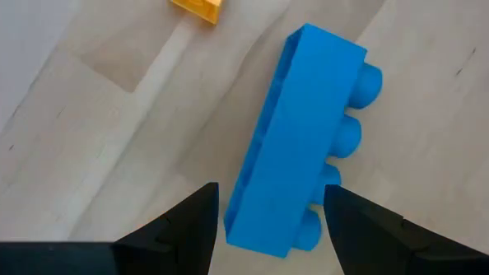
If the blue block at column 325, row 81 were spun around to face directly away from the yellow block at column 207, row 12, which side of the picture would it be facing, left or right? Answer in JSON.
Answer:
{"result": "right"}
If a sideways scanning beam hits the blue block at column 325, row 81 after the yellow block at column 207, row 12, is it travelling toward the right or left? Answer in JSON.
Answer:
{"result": "right"}
